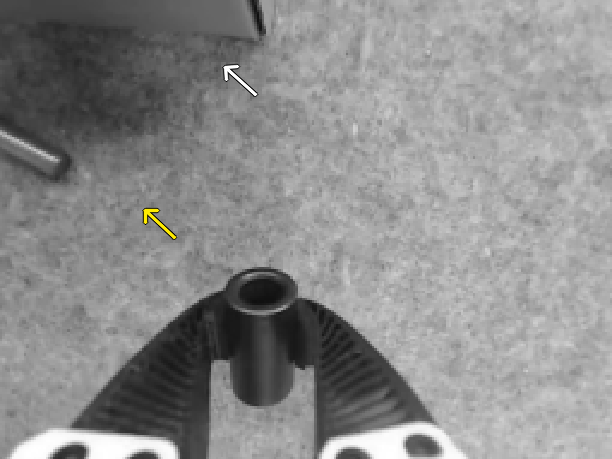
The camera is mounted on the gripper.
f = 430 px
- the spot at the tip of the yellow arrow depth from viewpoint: 0.15 m
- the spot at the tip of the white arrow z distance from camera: 0.15 m
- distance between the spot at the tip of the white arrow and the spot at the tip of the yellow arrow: 0.06 m
